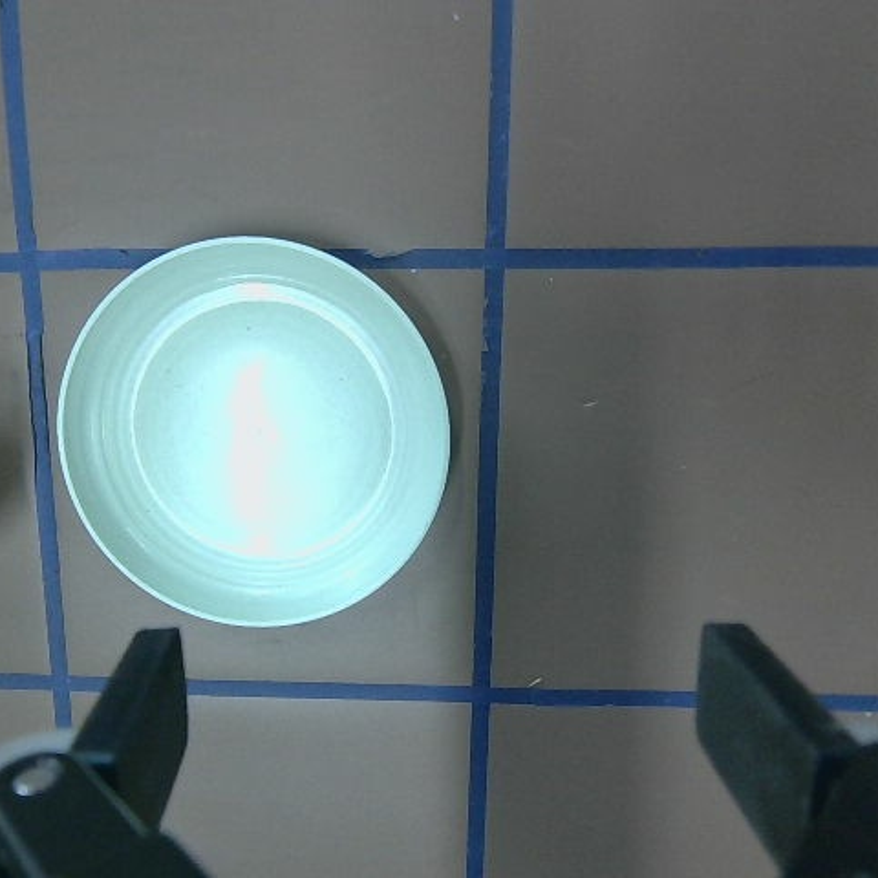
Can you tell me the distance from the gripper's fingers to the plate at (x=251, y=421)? 29.5 centimeters
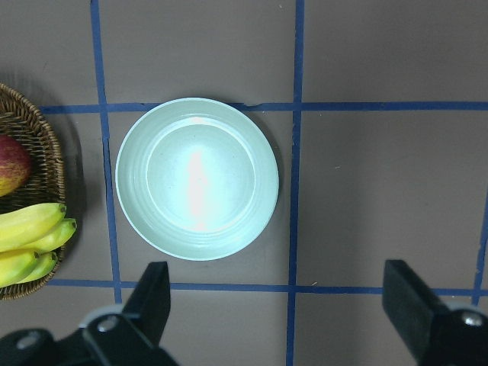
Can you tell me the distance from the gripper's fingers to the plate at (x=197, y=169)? 29.5 centimeters
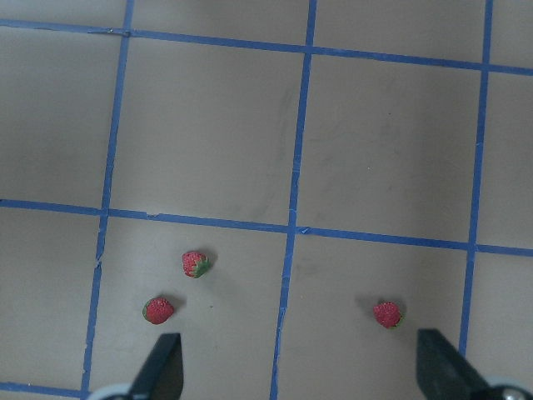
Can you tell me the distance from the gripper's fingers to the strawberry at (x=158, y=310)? 35.8 centimeters
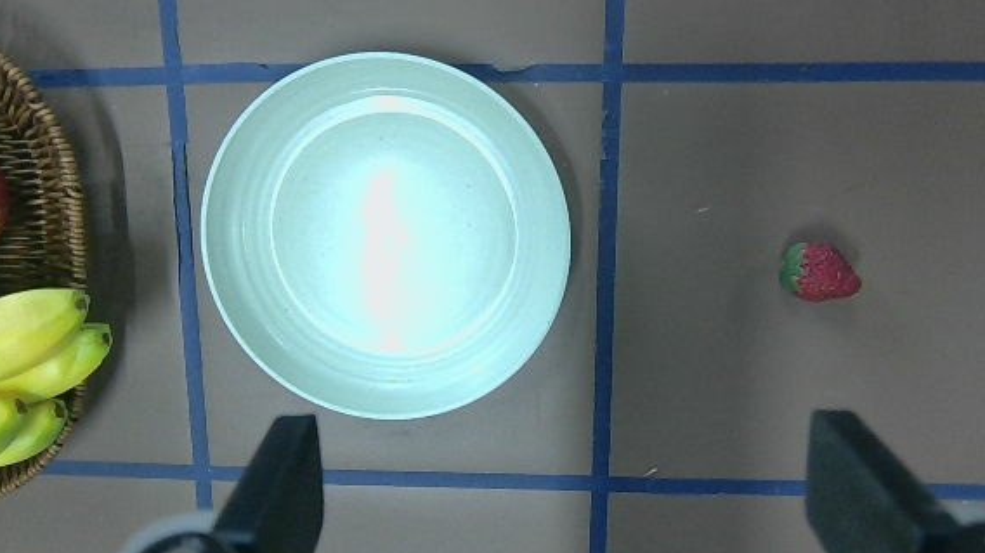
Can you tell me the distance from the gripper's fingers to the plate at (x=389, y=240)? 29.6 centimeters
